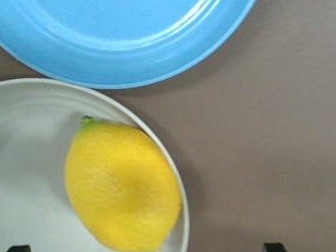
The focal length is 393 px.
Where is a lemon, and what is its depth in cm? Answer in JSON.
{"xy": [121, 186], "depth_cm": 21.8}
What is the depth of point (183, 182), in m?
0.274
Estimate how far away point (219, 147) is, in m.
0.268
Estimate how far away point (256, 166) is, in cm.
26.9
